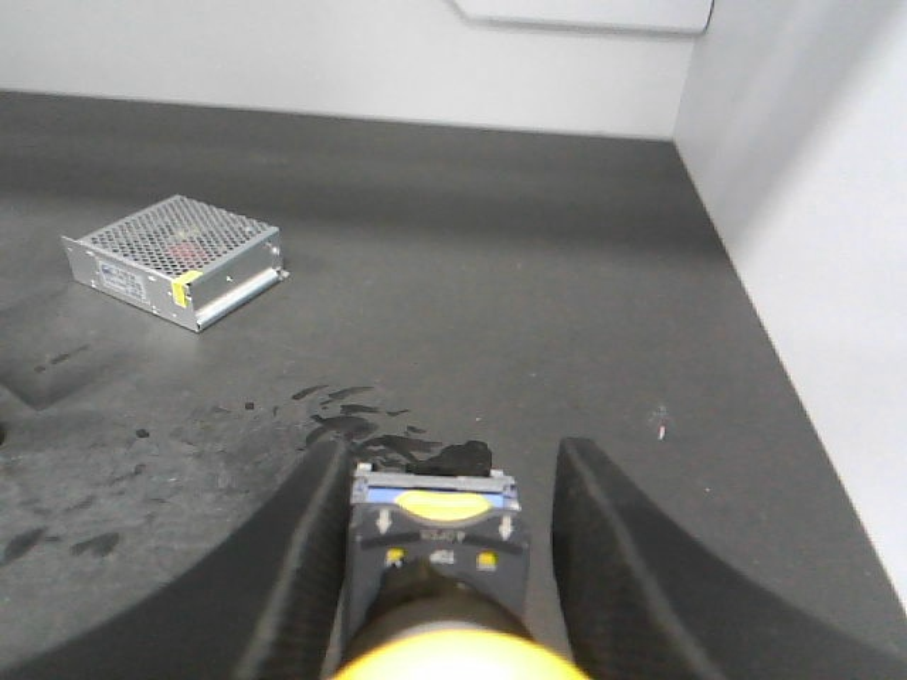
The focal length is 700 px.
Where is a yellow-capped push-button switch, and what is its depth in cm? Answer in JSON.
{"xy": [440, 506], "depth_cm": 10.7}
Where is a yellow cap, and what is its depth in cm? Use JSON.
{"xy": [471, 655], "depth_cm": 7.1}
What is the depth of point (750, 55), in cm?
62.2
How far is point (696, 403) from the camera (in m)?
0.46
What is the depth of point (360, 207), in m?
0.68
